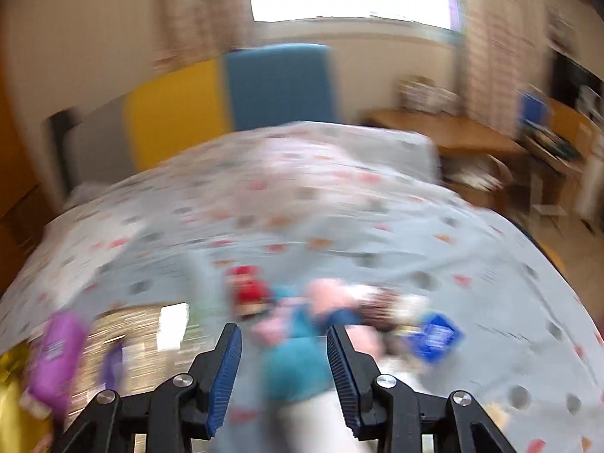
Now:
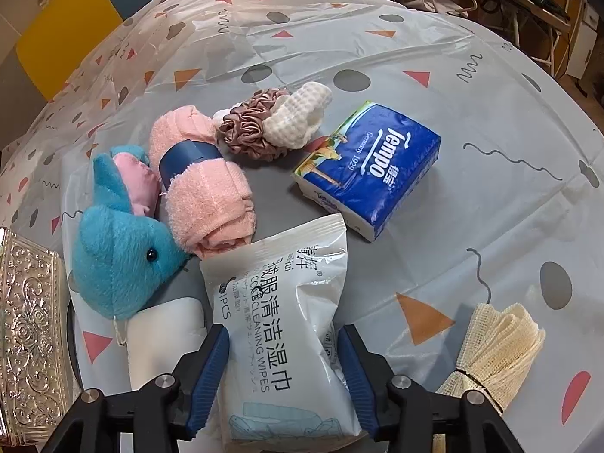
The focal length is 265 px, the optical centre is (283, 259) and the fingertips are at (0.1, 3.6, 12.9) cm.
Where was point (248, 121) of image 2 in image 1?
[378, 308]
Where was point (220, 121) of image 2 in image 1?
[359, 299]
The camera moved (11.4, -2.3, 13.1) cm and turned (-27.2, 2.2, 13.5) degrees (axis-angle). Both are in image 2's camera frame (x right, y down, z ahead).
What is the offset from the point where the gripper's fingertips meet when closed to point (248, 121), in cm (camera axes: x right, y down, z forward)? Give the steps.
Same point in image 1: (378, 308)
Lens distortion: too large to triangulate
Depth by eye ≈ 14.1 cm
Right of the camera ≈ -2.1 cm
Down from the camera ≈ -8.2 cm
From the fingertips = (right, down, depth) - fingertips = (-2.1, -8.2, 14.1) - (0.1, 3.6, 12.9) = (-2.2, -11.8, 1.2) cm
Between the fingers? no
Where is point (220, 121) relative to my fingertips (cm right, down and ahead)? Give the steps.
Same point in image 1: (359, 299)
Lens distortion: too large to triangulate
Depth by eye ≈ 16.7 cm
Right of the camera ≈ -4.5 cm
Down from the camera ≈ -9.9 cm
From the fingertips = (right, down, depth) - fingertips = (-4.5, -9.9, 16.7) - (0.1, 3.6, 12.9) = (-4.6, -13.5, 3.8) cm
Between the fingers? no
